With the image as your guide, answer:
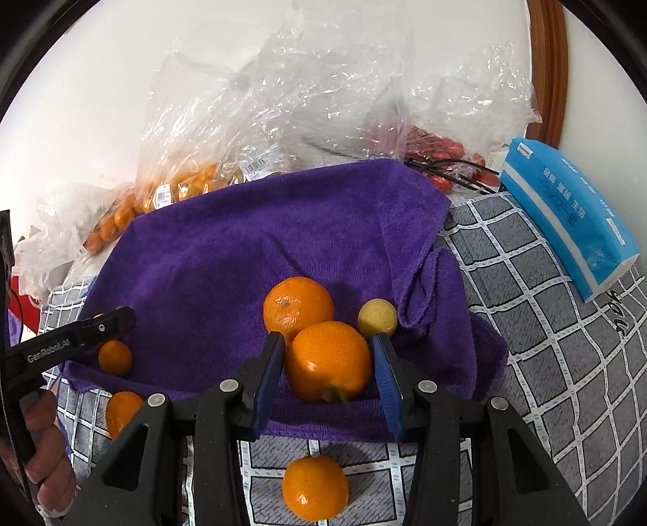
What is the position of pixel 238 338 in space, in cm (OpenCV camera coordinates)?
(-6.1, 4.3, 15.9)

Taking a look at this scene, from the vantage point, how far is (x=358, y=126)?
20.8 centimetres

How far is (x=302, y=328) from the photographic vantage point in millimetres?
128

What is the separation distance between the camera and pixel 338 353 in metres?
0.10

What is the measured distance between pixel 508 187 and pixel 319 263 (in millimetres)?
203

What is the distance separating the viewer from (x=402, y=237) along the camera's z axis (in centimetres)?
16.9

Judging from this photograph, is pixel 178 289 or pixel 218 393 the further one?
pixel 178 289

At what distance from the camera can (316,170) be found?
0.22m

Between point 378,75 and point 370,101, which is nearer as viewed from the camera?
point 378,75

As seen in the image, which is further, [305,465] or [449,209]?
[449,209]

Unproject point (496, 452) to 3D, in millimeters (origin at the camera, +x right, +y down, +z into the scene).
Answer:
(45, 47, 42)

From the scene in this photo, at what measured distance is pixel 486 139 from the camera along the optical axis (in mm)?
245

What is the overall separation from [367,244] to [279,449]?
6.12 inches

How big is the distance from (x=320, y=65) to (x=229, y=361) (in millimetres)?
248

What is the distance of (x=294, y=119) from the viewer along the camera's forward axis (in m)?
0.21

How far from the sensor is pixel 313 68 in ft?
0.55

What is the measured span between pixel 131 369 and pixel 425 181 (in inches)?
11.70

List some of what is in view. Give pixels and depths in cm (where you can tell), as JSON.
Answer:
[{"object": "blue tissue pack", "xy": [565, 215]}, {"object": "small yellow fruit", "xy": [376, 317], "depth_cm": 13.2}, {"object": "grey checked cloth", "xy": [546, 344]}]
